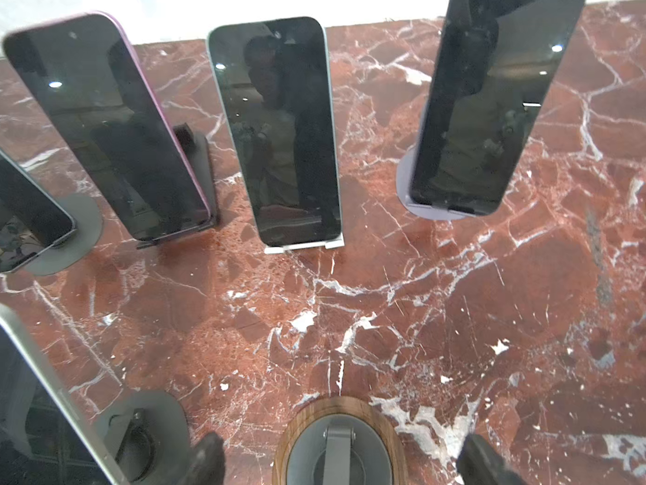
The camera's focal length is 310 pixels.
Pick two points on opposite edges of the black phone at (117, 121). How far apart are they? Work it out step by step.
Real size ≈ 7.2 cm
Edge pixels: (74, 152), (154, 96)
Size in pixels = √((154 − 74)² + (152 − 96)²) = 98 px
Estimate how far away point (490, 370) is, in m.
0.24
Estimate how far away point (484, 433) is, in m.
0.22
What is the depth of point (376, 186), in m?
0.31
